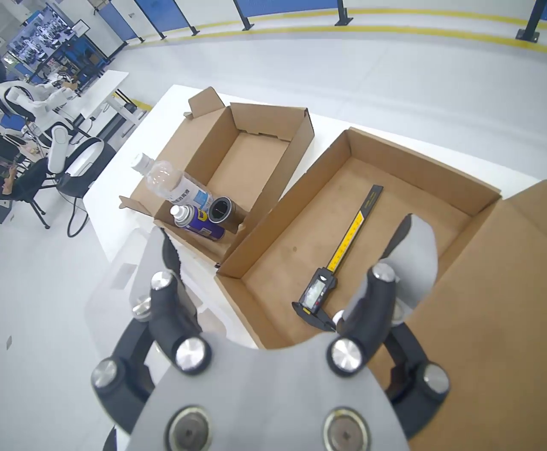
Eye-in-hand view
From the look of it, the surface at 447,41 is 4 ft from the camera.
The surface at 82,270 sits 6 ft from the camera.
In the comparison between the surface at 378,14 and the surface at 85,349, the closer to the camera is the surface at 85,349.
